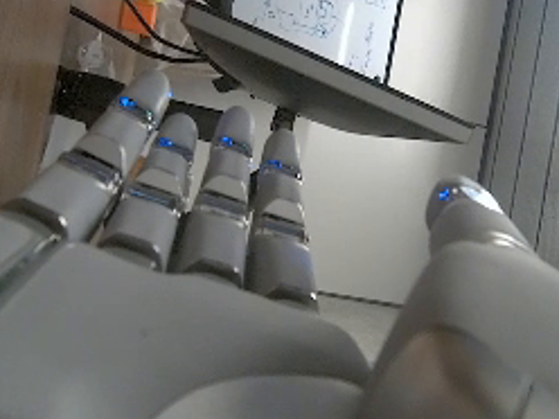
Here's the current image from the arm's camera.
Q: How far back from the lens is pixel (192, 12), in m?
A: 0.533 m
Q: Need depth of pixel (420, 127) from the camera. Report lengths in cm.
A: 59.4 cm
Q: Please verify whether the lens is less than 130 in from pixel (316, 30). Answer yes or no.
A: yes
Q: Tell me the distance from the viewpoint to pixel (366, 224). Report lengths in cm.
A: 238.7 cm
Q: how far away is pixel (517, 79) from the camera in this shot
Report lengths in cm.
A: 222.6 cm
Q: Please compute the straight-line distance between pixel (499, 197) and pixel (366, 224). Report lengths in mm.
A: 622 mm
